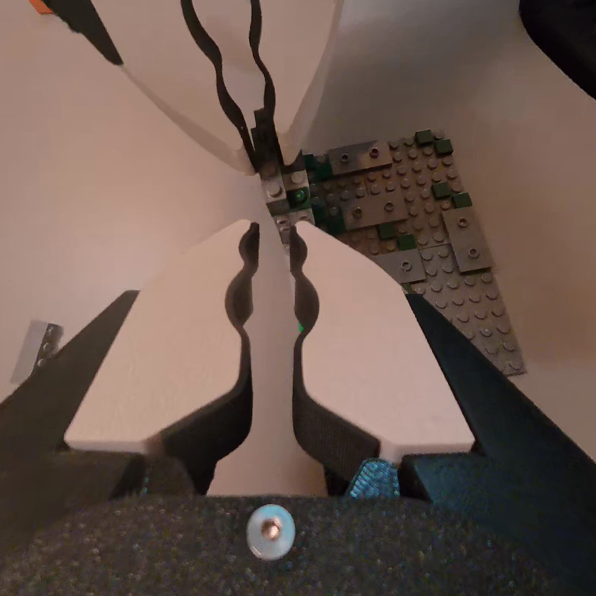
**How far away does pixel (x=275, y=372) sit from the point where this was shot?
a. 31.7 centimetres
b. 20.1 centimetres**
b.

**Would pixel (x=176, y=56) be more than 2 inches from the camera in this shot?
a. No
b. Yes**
b.

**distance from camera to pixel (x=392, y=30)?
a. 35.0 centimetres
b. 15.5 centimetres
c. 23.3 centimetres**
c.

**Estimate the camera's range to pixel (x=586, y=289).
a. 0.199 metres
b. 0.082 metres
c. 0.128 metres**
a.

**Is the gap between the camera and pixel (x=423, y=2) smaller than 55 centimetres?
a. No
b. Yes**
b.

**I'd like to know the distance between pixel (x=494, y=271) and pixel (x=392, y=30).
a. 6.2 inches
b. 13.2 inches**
a.

